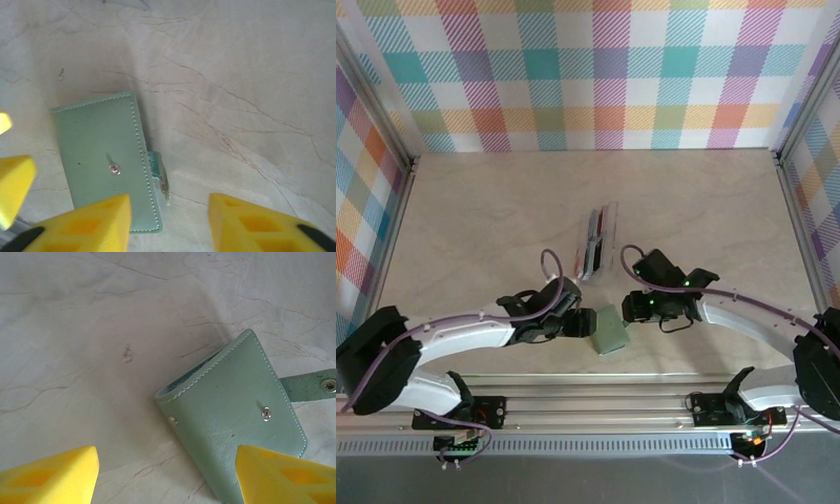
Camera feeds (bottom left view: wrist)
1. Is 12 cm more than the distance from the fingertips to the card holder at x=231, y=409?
yep
